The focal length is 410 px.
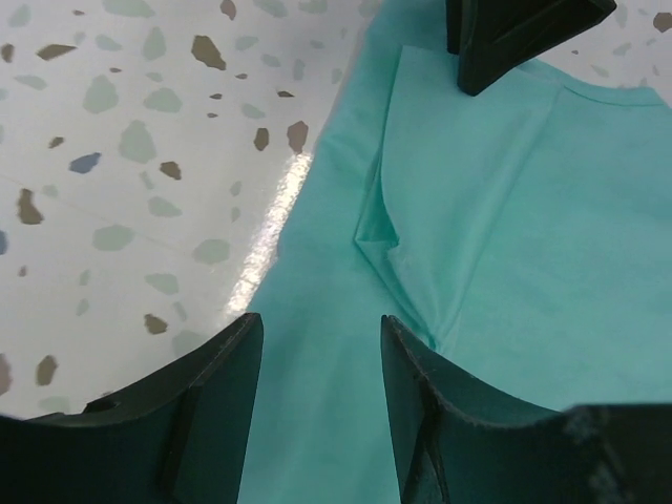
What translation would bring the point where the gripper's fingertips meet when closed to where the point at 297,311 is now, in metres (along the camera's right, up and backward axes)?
(-0.016, -0.006, -0.072)

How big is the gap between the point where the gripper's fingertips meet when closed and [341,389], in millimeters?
85

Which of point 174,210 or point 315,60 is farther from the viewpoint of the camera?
point 315,60

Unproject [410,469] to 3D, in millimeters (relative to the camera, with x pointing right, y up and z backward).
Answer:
(15, -48, -91)

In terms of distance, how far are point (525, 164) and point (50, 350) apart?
285 millimetres

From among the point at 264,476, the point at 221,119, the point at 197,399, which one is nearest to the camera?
the point at 197,399

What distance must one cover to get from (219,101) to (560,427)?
23.8 cm

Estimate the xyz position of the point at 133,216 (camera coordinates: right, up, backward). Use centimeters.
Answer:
(-10.9, 2.0, -21.2)

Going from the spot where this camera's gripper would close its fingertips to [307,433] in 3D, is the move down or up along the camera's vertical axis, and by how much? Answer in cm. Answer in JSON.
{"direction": "down", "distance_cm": 6.8}

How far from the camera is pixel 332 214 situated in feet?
0.76

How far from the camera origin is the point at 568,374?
24.6 centimetres

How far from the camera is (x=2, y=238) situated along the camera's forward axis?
0.651 ft

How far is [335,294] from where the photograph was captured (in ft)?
0.74

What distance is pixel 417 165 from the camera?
248 mm

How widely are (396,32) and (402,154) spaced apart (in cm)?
8.0

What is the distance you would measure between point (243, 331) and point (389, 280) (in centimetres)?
12.3

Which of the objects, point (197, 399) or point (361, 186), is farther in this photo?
point (361, 186)

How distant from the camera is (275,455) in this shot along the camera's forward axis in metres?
0.21

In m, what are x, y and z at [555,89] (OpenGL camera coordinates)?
(0.143, 0.111, -0.271)

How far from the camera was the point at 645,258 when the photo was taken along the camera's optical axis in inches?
10.68

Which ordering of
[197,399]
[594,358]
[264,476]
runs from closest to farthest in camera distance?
[197,399] → [264,476] → [594,358]

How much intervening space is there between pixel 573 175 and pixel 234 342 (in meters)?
0.26

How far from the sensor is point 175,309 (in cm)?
20.9

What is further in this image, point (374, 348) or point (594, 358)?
point (594, 358)

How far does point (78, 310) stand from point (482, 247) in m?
0.22

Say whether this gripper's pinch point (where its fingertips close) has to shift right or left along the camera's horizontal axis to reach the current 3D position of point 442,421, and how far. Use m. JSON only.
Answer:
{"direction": "right", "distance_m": 0.024}

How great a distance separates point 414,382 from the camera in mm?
86
